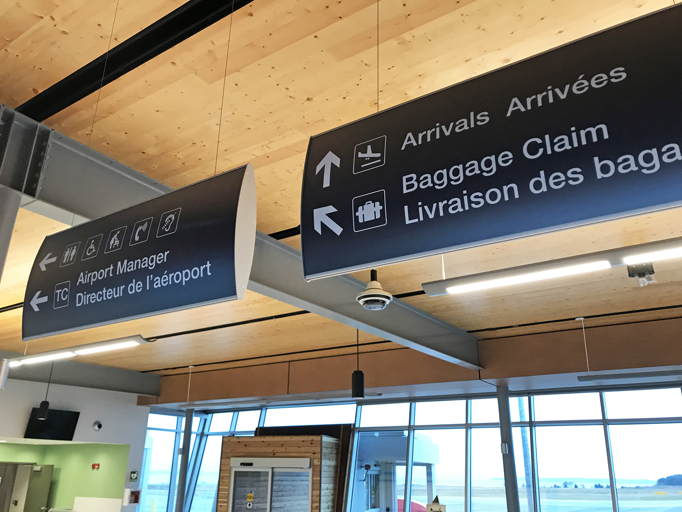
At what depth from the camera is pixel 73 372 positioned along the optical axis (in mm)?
9633

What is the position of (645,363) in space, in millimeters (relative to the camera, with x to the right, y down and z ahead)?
(3645, 1283, 6395)

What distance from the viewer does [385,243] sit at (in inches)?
68.0

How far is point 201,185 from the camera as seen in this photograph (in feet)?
7.66

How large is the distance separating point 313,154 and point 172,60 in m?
1.14

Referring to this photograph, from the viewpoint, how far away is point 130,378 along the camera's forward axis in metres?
10.5

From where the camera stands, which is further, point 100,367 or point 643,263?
point 100,367

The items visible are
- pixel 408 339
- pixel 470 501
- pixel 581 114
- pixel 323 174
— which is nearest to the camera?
pixel 581 114

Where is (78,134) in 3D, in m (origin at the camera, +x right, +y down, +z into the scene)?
(-1.57, -0.72, 3.19)

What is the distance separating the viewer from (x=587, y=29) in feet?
8.09

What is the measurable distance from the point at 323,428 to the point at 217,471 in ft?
10.8

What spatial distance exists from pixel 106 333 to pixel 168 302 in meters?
6.22

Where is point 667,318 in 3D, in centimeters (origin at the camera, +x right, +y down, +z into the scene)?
(391, 75, 640)

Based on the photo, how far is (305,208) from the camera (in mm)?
1967

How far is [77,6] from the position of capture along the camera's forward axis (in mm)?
2420

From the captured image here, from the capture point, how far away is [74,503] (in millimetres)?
10719

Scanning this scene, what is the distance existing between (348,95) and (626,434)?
8093 millimetres

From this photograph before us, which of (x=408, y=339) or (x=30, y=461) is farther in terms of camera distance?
(x=30, y=461)

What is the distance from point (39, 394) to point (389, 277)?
24.7 feet

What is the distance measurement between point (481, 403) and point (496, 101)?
9.10 m

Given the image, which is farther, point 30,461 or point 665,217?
point 30,461

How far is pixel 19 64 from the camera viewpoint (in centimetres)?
271

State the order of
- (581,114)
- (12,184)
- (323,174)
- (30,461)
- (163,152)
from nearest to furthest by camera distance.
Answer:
(581,114), (323,174), (12,184), (163,152), (30,461)
